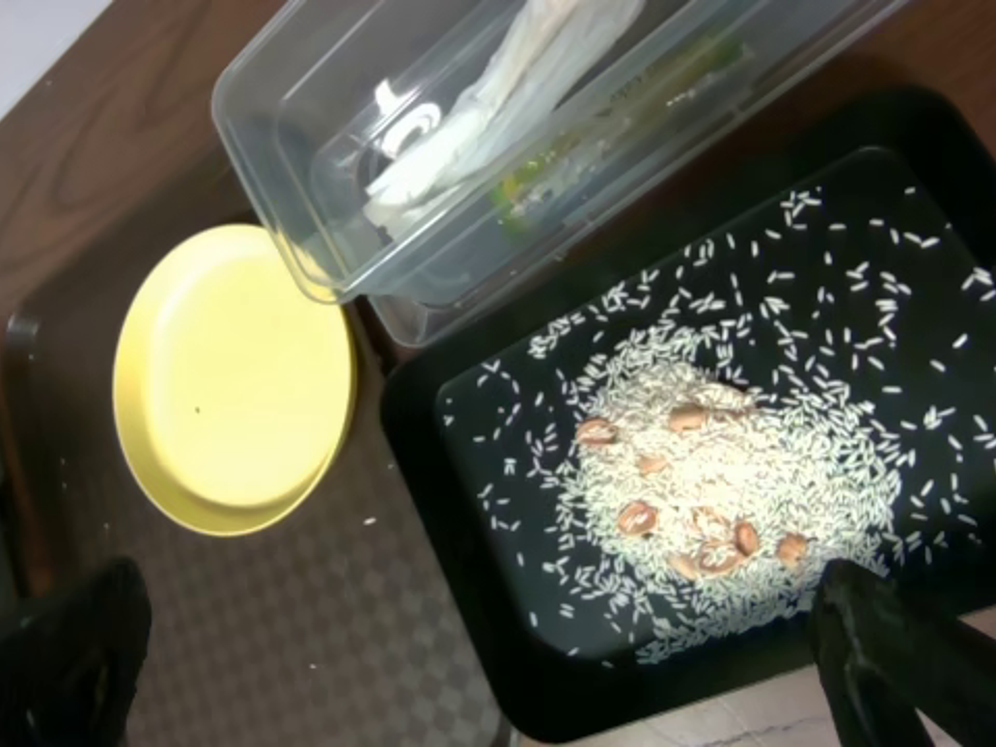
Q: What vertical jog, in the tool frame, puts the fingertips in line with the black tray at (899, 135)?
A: 4.5 cm up
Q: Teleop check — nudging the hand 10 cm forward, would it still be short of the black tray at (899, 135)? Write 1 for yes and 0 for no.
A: 1
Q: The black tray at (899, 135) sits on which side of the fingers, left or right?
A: right
